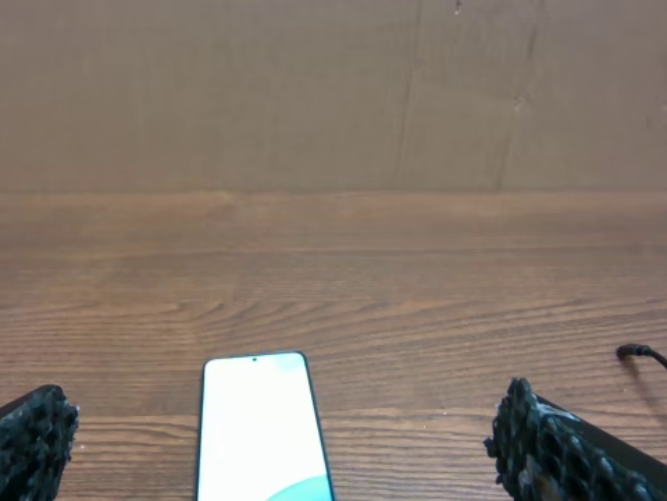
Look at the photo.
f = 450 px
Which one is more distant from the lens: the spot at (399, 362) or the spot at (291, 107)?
The spot at (291, 107)
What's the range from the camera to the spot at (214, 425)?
275mm
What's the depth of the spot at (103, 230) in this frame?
500mm
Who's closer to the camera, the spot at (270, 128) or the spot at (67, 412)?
The spot at (67, 412)
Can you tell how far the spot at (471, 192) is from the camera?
639mm
